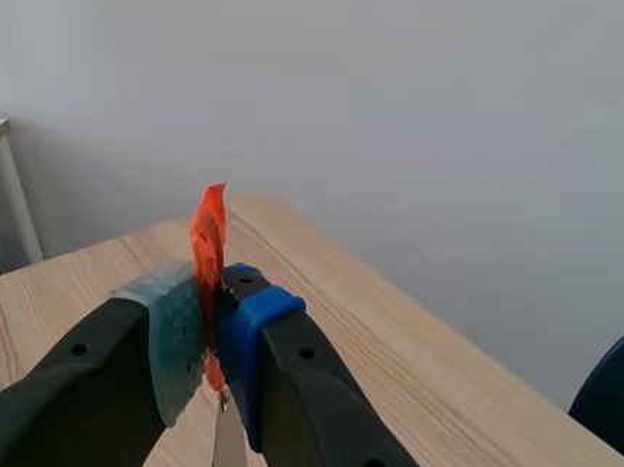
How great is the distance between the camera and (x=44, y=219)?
124.5 cm

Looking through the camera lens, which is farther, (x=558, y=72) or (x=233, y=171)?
(x=233, y=171)

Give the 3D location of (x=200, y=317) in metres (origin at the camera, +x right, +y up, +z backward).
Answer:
(-0.024, -0.018, -0.122)

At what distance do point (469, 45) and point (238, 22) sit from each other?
0.360 meters

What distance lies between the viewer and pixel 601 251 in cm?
99.8

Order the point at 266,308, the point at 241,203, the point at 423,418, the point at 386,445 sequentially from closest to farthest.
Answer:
the point at 386,445
the point at 266,308
the point at 423,418
the point at 241,203

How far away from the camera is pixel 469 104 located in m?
0.928

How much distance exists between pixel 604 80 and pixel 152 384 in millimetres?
917

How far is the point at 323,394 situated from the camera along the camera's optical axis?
7.7 centimetres

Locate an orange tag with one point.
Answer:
(209,238)

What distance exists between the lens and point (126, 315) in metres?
0.096

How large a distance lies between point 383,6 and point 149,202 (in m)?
0.586

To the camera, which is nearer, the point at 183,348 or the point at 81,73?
the point at 183,348

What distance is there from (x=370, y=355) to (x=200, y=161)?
0.635 metres

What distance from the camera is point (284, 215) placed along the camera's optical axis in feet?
2.639

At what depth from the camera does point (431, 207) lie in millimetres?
1037

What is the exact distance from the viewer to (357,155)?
3.334 feet

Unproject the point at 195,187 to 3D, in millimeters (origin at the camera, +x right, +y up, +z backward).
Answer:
(-231, 90, -1121)
